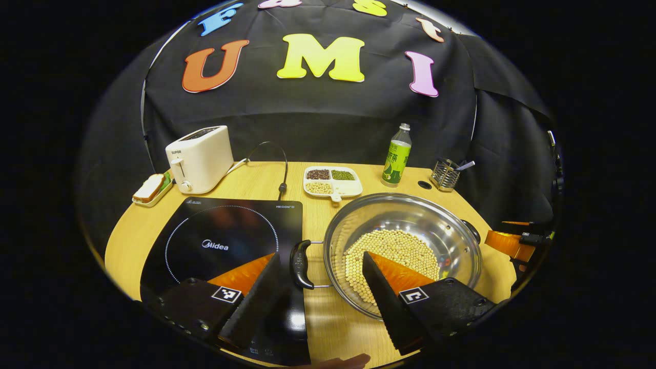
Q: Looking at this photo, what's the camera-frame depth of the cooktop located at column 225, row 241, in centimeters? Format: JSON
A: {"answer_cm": 19.3}
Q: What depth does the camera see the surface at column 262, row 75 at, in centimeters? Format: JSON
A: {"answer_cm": 44.0}
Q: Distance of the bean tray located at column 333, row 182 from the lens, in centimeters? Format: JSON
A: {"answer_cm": 41.5}
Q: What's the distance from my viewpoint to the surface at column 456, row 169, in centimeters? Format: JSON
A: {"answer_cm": 39.8}
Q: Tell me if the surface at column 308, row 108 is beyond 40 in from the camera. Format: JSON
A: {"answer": false}
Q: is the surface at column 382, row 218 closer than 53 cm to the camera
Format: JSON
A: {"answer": true}
